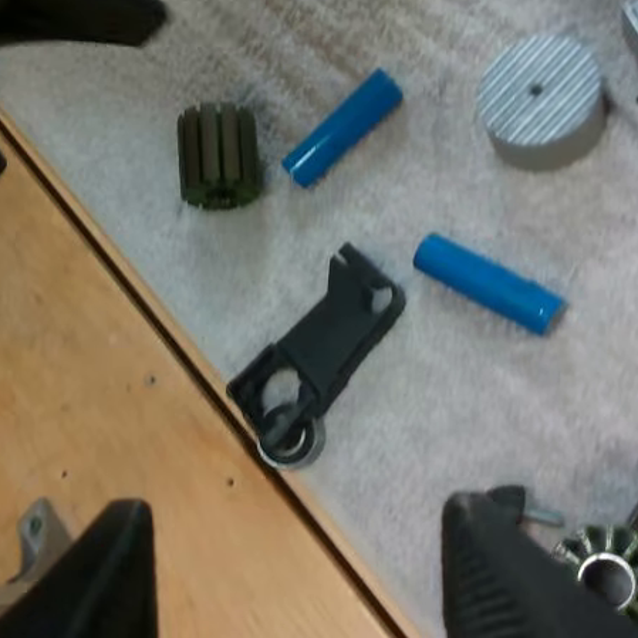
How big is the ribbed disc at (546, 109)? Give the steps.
Physical size ≈ 5.4 cm
Endpoints: (517, 45), (571, 161)
Apparent size = √((571 − 517)² + (161 − 45)²) = 128 px
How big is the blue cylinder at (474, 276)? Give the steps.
Physical size ≈ 6.5 cm
Endpoints: (418, 247), (554, 318)
Apparent size = √((554 − 418)² + (318 − 247)²) = 153 px
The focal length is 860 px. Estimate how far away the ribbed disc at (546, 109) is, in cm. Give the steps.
Depth = focal length × physical size / apparent size = 860 × 5.4 / 128 = 36.3 cm
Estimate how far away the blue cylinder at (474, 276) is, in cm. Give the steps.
Depth = focal length × physical size / apparent size = 860 × 6.5 / 153 = 36.5 cm
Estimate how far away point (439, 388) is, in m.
0.380
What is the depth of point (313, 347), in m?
0.396
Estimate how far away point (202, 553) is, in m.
0.412
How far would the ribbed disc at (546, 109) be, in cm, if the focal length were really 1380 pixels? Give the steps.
Depth = focal length × physical size / apparent size = 1380 × 5.4 / 128 = 58.2 cm
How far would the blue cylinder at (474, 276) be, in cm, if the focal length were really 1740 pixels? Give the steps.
Depth = focal length × physical size / apparent size = 1740 × 6.5 / 153 = 73.9 cm
